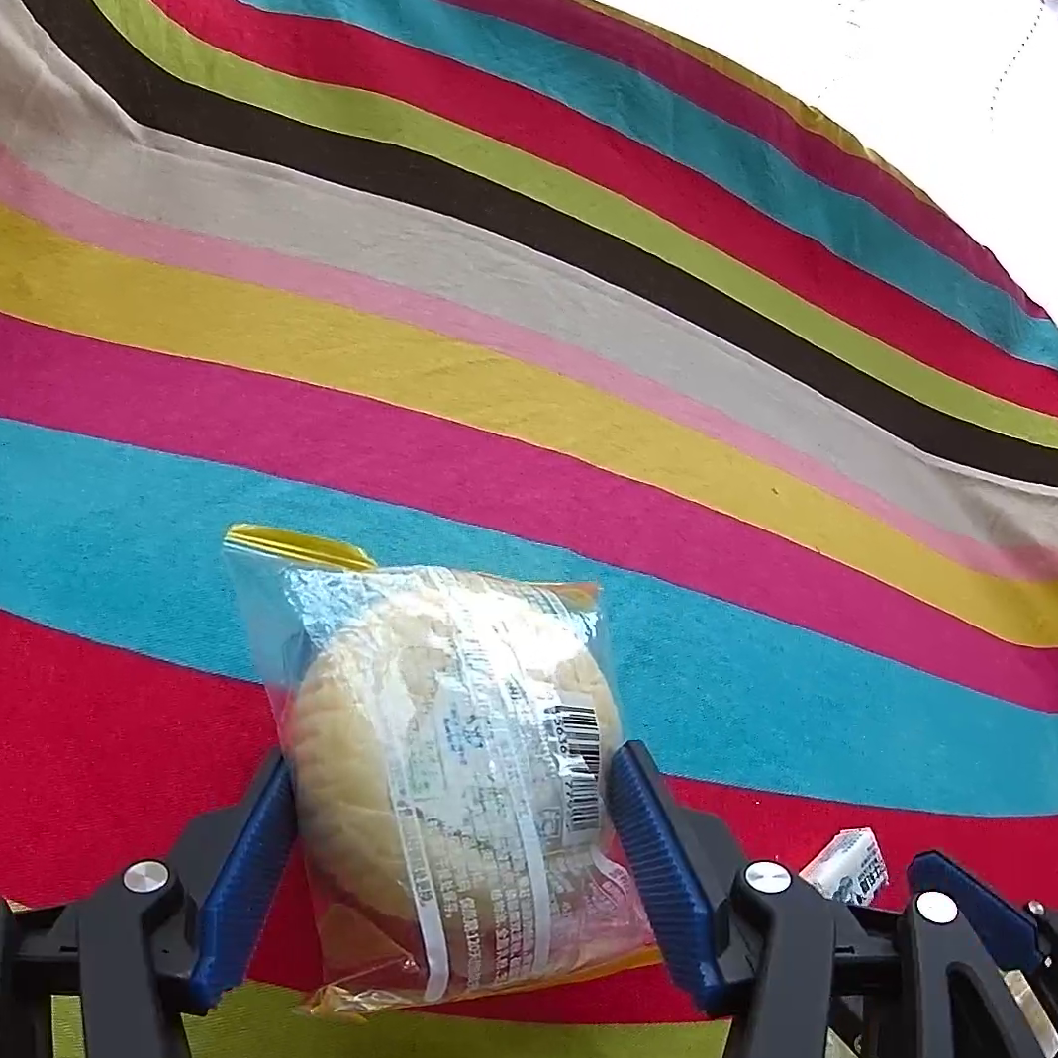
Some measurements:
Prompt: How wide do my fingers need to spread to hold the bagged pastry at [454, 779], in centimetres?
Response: 6.1cm

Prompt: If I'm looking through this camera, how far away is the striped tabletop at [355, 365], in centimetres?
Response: 20.1cm

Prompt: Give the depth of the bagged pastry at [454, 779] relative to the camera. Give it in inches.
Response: 3.8in

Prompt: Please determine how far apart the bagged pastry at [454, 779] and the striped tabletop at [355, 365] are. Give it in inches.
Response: 6.2in

